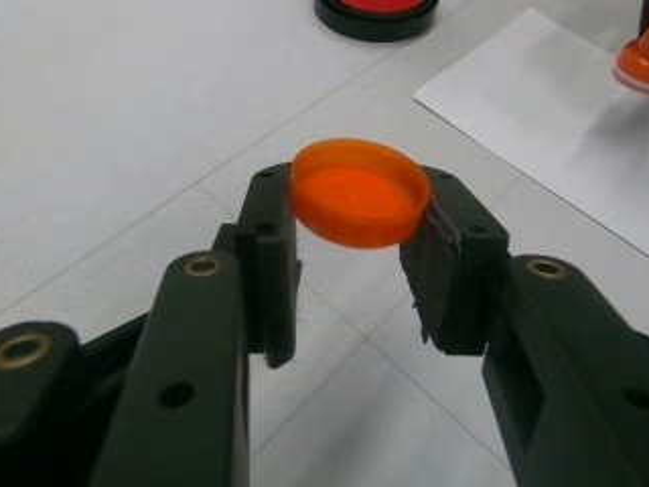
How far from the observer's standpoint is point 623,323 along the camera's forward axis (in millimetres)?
66

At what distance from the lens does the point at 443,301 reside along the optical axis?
8.7 centimetres

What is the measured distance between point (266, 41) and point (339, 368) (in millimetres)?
173

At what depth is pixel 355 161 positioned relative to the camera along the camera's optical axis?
0.11 metres

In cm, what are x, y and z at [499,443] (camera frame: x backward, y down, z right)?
(-12.9, 5.8, 5.1)

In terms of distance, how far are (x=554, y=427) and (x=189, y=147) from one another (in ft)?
0.55

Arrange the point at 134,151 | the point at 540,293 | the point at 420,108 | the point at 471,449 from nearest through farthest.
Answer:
the point at 540,293
the point at 471,449
the point at 134,151
the point at 420,108

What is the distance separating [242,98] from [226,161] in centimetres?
3.9

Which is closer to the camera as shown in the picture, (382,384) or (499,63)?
(382,384)

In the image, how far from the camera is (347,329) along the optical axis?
14.5 cm

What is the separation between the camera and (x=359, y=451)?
4.93 inches

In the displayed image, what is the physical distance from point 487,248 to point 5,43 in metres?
0.25

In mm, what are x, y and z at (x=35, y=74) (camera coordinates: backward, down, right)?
(-204, -81, -137)

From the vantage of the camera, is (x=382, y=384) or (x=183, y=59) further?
(x=183, y=59)

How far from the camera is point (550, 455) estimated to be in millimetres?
61

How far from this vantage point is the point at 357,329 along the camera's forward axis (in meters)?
0.14

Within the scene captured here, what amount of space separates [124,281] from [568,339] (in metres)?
0.14

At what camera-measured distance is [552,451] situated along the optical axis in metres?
0.06

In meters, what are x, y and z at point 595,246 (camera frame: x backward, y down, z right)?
(-0.168, 0.001, 0.103)

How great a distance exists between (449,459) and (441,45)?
198 millimetres

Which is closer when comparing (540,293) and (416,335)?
(540,293)

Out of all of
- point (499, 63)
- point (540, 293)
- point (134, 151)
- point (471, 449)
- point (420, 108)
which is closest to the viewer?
point (540, 293)

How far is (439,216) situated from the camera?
0.09m
